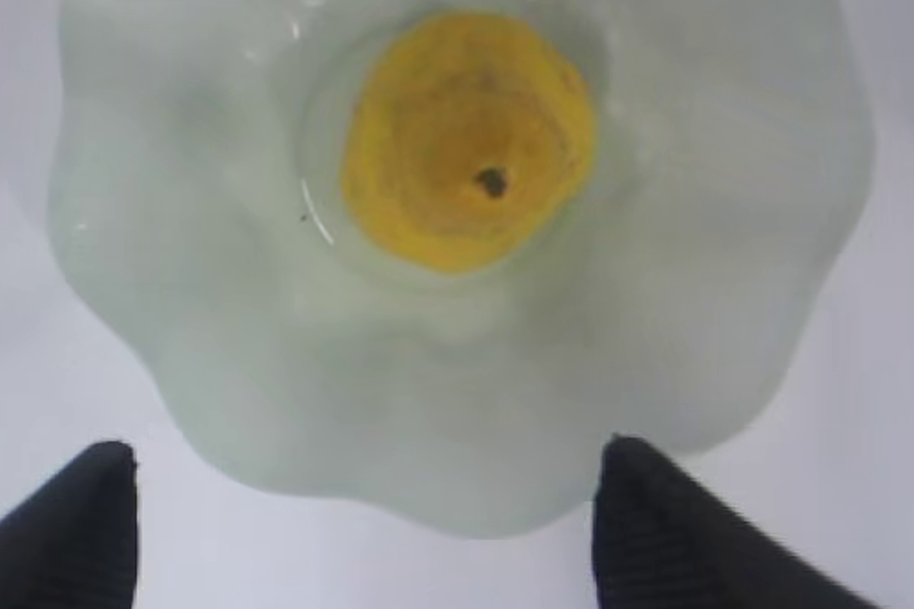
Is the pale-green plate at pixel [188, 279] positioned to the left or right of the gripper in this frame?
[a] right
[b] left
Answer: b
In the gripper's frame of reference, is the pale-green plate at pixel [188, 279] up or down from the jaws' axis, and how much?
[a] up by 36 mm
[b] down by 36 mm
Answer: b
